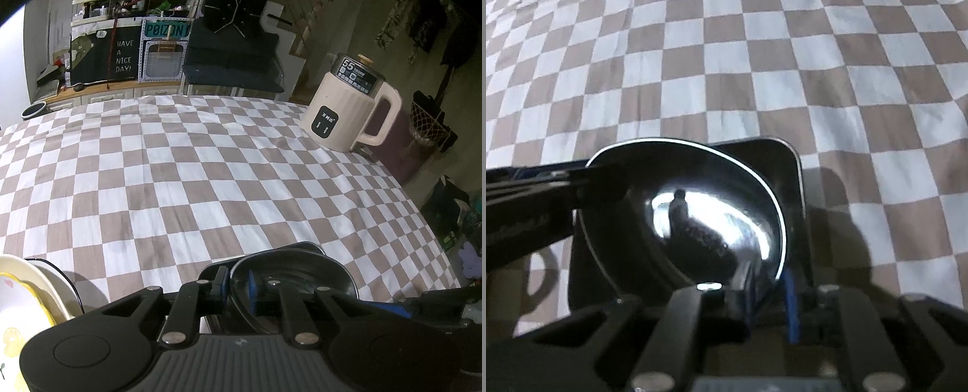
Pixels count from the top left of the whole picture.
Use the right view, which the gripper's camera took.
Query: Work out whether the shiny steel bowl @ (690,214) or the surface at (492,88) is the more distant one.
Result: surface at (492,88)
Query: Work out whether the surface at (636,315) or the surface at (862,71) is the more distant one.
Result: surface at (862,71)
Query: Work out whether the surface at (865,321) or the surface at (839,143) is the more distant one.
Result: surface at (839,143)
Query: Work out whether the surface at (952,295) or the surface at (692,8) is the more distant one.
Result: surface at (692,8)
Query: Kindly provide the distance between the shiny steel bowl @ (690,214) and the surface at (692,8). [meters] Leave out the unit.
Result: 0.262
